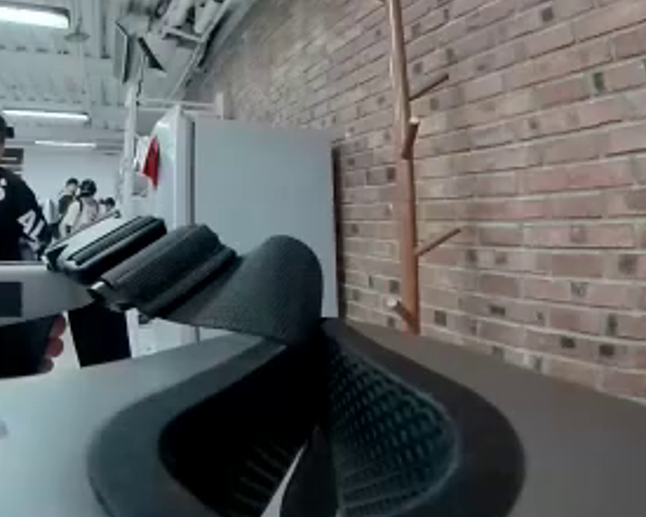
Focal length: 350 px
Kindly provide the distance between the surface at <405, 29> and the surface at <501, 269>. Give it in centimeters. 72.8 centimeters
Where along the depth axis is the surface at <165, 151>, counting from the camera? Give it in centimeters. 97.1 centimeters
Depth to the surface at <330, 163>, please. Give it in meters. 1.172 meters
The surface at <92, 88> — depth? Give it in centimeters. 332.9 centimeters
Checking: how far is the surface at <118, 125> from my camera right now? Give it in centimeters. 366.9 centimeters
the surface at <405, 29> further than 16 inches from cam yep
